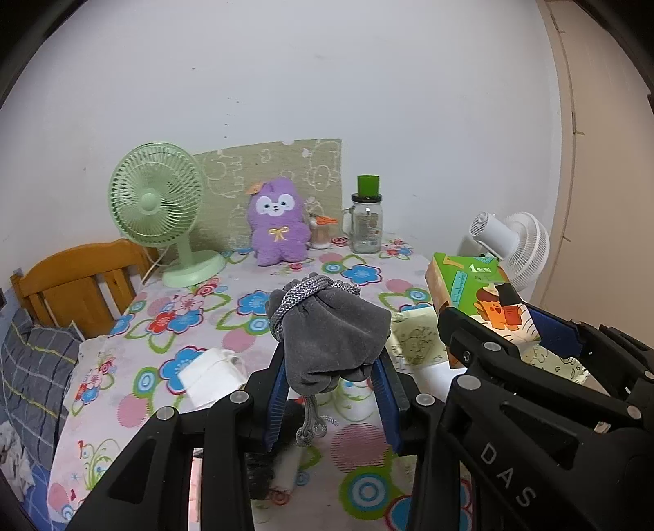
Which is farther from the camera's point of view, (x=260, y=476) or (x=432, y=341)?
(x=432, y=341)

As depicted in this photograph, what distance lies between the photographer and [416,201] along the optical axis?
717 millimetres

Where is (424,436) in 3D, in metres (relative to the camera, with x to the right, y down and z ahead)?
(0.028, 0.044, 0.060)

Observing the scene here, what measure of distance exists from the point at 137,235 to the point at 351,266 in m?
0.471

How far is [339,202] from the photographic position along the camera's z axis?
26.73 inches

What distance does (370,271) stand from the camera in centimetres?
53.0

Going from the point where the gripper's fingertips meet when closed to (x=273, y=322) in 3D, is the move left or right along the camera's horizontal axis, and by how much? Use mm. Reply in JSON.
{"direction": "left", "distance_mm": 26}

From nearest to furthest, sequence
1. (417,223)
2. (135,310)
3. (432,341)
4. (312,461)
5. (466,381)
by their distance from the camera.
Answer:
(466,381) → (312,461) → (432,341) → (135,310) → (417,223)

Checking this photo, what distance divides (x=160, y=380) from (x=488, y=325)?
37.6 cm

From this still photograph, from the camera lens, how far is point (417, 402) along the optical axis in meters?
0.070

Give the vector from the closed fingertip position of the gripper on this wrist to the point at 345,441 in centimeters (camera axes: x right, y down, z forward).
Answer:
(1.6, 12.3, 8.9)

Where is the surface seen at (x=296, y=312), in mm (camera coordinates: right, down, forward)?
(-14, 12, 110)

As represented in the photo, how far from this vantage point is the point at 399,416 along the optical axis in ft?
0.219

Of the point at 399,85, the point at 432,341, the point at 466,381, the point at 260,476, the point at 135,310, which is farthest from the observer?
the point at 399,85

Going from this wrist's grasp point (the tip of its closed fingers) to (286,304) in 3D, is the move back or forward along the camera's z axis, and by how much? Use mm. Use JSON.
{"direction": "back", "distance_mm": 18}

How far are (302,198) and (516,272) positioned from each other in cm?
66.7

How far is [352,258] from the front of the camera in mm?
589

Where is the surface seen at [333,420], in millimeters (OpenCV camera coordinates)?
(4, 144, 242)

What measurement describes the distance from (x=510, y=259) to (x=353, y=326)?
30.74 inches

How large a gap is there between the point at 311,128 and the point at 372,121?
17.1cm

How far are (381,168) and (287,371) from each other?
2.245ft

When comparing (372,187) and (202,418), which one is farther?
(372,187)

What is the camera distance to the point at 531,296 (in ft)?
3.385

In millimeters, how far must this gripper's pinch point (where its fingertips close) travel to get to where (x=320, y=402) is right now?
165

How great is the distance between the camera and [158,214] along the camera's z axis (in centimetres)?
38.0

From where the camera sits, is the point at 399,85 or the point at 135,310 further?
the point at 399,85

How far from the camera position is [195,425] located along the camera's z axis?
61 millimetres
